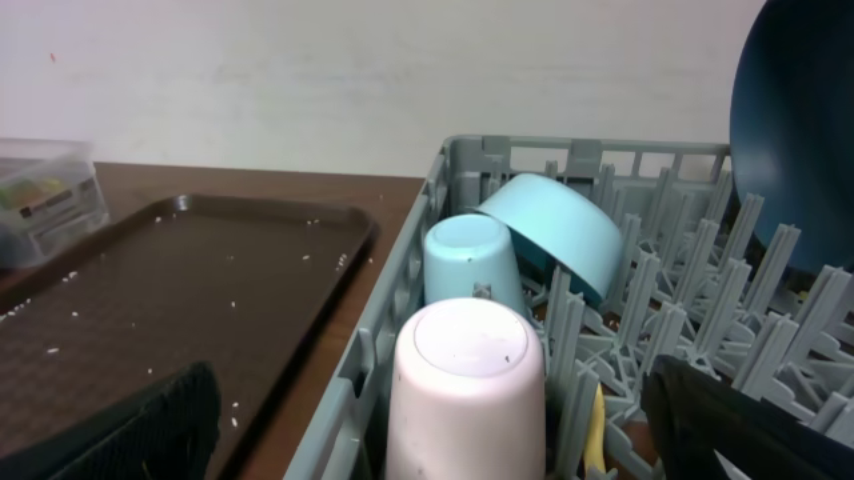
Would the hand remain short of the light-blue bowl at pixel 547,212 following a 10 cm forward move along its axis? yes
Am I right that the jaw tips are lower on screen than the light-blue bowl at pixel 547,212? yes
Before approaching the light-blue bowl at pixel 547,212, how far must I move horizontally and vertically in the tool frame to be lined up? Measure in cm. right 8.3, down 3.4
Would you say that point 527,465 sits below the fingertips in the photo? yes
